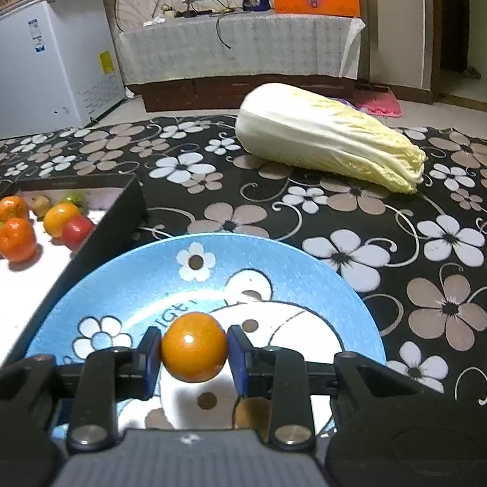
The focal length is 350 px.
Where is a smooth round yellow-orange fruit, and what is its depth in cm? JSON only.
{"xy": [195, 343], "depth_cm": 12.7}
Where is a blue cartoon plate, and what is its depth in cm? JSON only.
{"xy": [262, 285], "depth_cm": 23.2}
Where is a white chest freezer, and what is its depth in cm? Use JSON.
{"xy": [41, 57], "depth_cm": 156.5}
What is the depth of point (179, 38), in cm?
151.8
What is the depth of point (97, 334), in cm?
22.6
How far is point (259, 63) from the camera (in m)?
1.498
